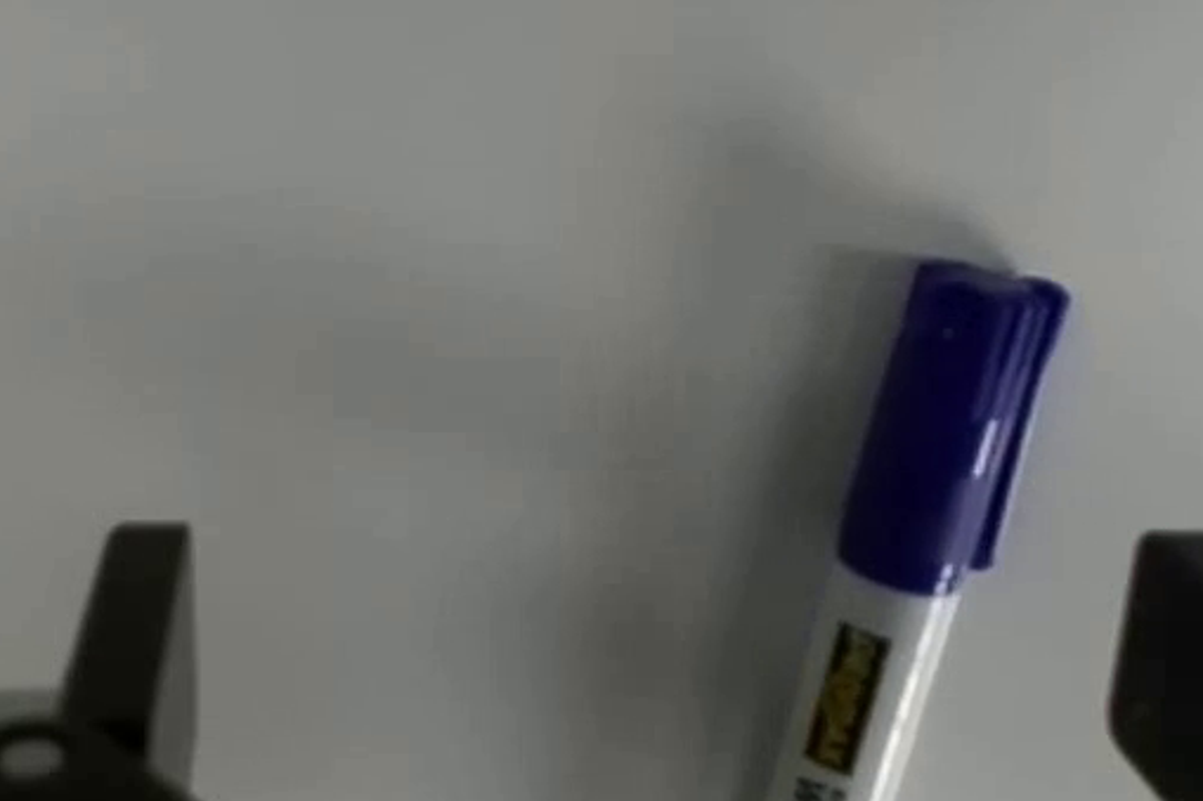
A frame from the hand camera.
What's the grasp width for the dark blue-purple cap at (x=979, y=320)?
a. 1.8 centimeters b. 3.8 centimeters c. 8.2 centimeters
a

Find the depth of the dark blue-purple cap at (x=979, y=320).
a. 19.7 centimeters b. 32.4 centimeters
a

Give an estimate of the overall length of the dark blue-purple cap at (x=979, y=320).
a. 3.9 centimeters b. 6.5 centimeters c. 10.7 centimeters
a

